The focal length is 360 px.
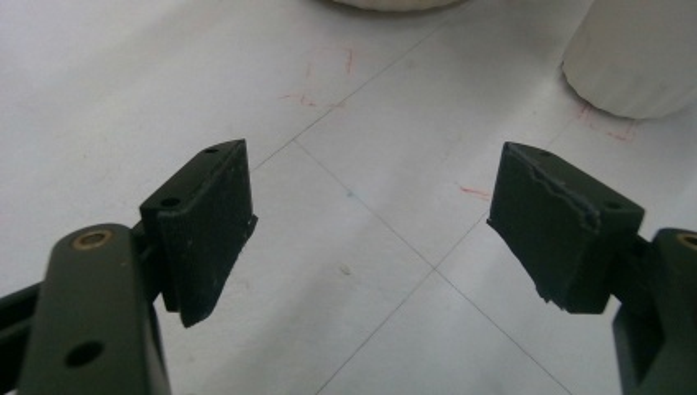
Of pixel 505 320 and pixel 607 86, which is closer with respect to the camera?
pixel 505 320

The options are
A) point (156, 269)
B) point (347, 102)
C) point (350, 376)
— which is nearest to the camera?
point (156, 269)

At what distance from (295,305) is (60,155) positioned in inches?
5.58

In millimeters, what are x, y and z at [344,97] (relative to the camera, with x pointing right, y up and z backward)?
(-1, 52, -188)

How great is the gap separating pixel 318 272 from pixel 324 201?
0.033m

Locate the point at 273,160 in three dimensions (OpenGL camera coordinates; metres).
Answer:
(-0.035, 0.018, -0.172)

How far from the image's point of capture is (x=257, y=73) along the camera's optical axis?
19.8 centimetres

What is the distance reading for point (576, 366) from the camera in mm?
130

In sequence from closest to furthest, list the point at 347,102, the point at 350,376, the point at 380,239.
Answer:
the point at 350,376 → the point at 380,239 → the point at 347,102

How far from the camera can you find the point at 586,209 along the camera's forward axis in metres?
0.074

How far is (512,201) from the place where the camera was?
3.85 inches

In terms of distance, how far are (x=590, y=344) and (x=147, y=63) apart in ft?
0.838

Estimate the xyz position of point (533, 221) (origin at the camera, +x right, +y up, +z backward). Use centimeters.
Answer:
(4.7, -0.6, -9.0)

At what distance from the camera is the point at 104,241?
7.2 centimetres

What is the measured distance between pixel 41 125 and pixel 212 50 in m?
0.097

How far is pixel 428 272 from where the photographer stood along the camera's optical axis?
0.146 m

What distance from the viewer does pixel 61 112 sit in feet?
0.615

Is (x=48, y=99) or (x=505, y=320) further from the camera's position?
(x=48, y=99)

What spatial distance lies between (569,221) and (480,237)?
77 mm

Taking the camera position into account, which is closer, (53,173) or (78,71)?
(53,173)

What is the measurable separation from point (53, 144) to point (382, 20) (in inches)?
7.51

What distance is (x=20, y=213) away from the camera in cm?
16.1

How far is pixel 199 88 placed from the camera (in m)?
0.193
